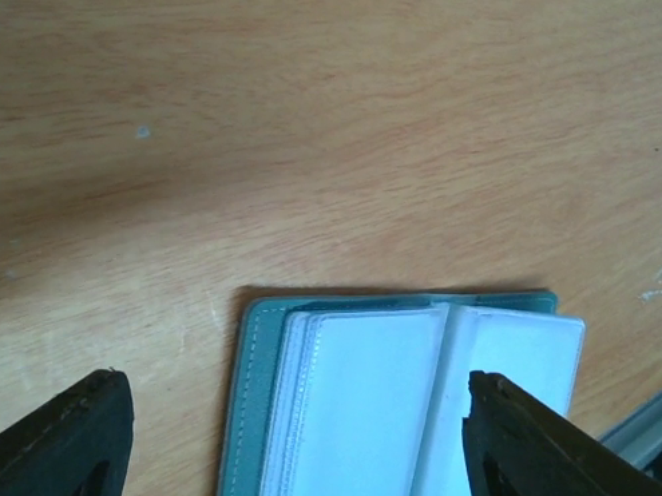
camera range to pixel 639,237 (inches):
11.1
direct distance pixel 119,328–pixel 4,292 (inches):
1.1
measured depth of pixel 328,96 (inches):
6.0
pixel 42,218 depth (from camera) (inches):
4.5
lens-to-pixel 450,252 distance (inches):
7.8
pixel 4,292 observed depth (inches):
4.5
farther of pixel 119,328 and pixel 451,361:
pixel 451,361
measured distance pixel 328,96 to pixel 450,252 (inches):
3.1
